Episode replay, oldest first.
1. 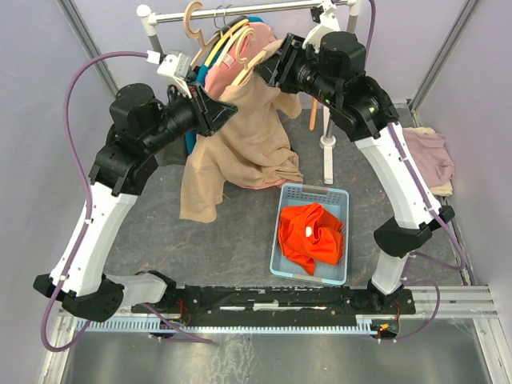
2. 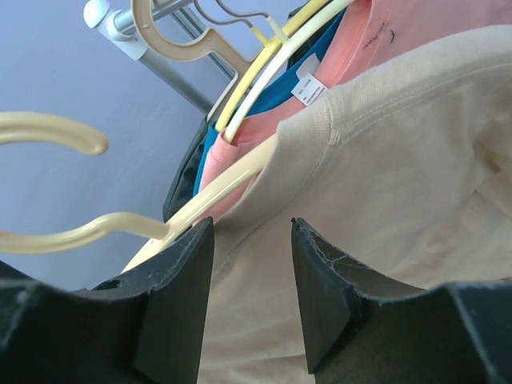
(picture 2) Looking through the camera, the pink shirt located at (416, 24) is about 28 cm away.
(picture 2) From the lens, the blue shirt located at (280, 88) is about 30 cm away.
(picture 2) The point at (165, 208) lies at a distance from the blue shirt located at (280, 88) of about 20 cm.
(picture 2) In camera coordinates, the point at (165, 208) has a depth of 38 cm.
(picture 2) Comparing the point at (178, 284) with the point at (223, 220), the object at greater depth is the point at (223, 220).
